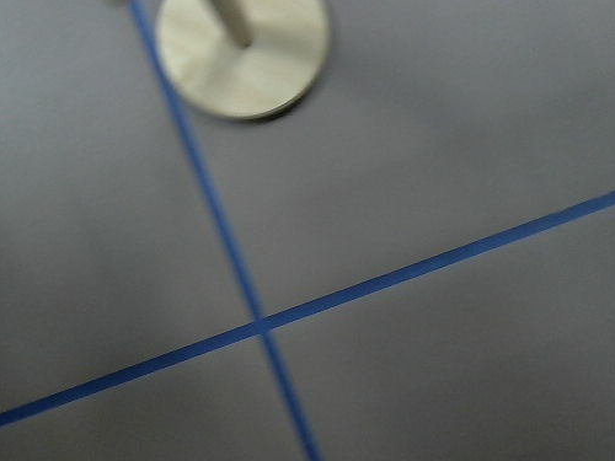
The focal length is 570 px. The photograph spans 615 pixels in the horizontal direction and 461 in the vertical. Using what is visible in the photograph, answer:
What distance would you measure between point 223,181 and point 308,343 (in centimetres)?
13.6

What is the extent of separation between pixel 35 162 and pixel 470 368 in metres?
0.359

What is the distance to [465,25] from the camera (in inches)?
16.49

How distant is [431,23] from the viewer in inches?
16.54

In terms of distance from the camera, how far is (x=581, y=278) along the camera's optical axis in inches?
16.23

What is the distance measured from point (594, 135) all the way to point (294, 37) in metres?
0.227

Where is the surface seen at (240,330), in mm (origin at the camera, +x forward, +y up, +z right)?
(423, -74, -50)

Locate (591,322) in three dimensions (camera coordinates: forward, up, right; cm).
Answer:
(41.1, -6.5, 20.1)

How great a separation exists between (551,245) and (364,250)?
13.3 cm

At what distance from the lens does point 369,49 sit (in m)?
0.422

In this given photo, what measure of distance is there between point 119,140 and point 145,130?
0.021 metres

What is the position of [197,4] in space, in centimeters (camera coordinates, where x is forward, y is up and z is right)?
(42.2, 16.8, -8.2)

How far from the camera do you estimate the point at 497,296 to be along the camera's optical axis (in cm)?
41.4

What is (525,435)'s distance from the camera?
1.349 feet

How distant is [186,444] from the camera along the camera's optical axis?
42.3cm

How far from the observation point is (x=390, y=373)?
0.417 m

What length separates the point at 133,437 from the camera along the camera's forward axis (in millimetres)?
425

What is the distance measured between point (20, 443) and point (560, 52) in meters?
0.494
